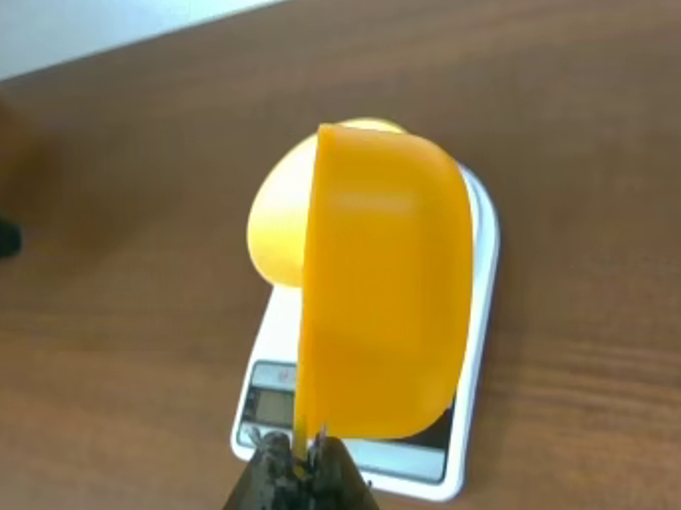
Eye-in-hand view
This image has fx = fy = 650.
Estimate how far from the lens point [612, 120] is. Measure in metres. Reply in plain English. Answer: Looking through the camera, point [612, 120] is about 0.424 m away.
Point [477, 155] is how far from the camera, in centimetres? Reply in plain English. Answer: Seen from the camera, point [477, 155] lies at a depth of 46.1 cm.
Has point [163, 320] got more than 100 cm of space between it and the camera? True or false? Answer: false
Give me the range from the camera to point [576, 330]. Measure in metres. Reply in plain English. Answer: In camera coordinates, point [576, 330] has a depth of 0.365 m.
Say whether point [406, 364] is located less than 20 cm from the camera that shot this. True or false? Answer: true
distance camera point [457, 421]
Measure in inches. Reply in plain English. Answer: The estimated depth of point [457, 421] from the camera is 13.8 in.
